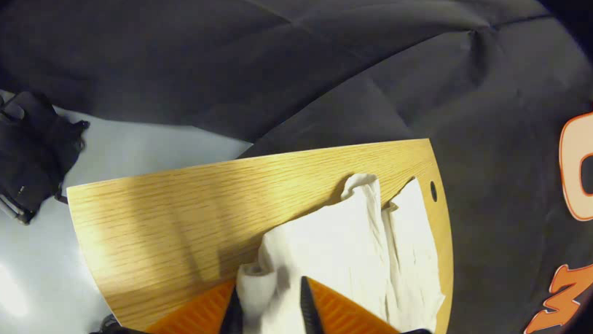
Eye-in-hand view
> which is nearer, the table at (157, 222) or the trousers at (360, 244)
table
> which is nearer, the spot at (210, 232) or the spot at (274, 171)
spot at (210, 232)
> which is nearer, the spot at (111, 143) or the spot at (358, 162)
spot at (358, 162)
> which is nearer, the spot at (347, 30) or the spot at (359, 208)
spot at (359, 208)
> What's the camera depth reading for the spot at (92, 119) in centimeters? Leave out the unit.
60.8
